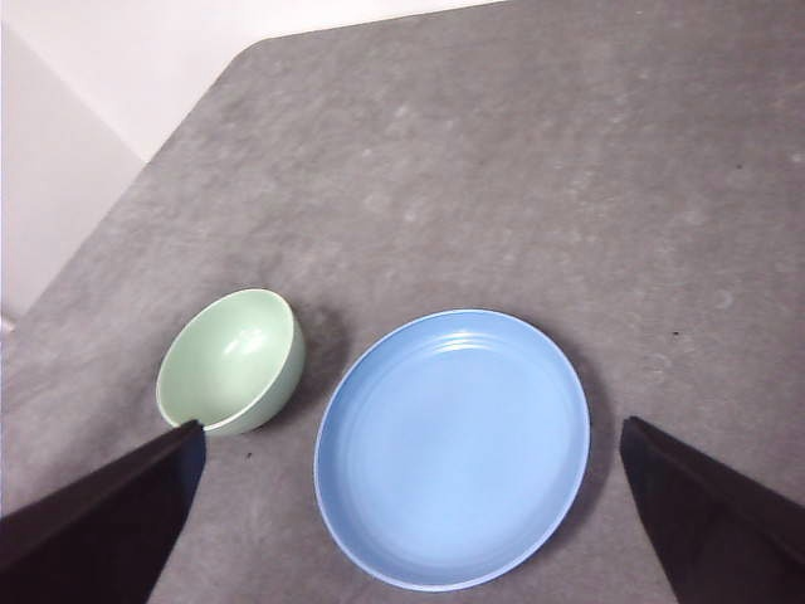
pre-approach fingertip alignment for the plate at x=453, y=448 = Right: 2.9 centimetres, down: 17.3 centimetres
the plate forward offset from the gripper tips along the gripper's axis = 23.5 centimetres
